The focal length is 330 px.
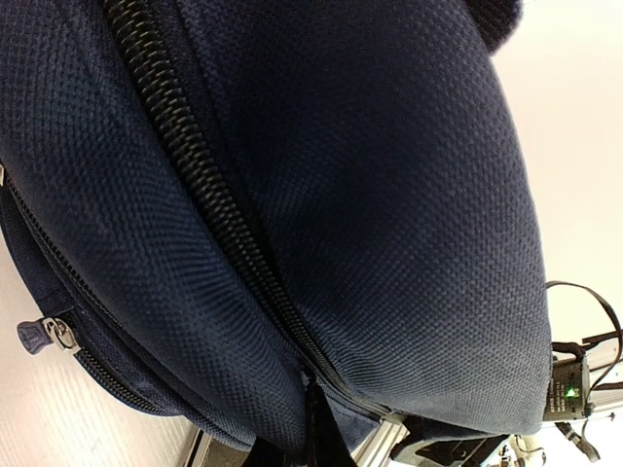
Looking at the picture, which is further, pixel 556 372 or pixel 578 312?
pixel 578 312

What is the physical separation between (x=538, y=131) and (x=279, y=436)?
2.721 feet

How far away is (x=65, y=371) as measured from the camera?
14.5cm

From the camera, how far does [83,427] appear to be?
0.463 ft

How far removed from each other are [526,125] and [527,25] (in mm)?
266

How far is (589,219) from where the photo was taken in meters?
0.569

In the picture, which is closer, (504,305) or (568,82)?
(504,305)

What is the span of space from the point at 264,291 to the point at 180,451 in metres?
0.203

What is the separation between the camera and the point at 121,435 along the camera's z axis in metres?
0.159

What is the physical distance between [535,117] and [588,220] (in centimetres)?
27.2

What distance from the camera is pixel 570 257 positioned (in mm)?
600

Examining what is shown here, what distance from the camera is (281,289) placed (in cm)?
7.5

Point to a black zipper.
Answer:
[203, 195]

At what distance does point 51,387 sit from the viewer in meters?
0.134

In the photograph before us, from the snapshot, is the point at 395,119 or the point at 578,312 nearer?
the point at 395,119

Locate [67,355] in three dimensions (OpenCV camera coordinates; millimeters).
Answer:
(-136, 74, 149)

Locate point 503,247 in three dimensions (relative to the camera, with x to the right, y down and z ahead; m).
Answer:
(0.031, 0.003, 0.045)

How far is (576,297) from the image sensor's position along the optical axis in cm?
59.4
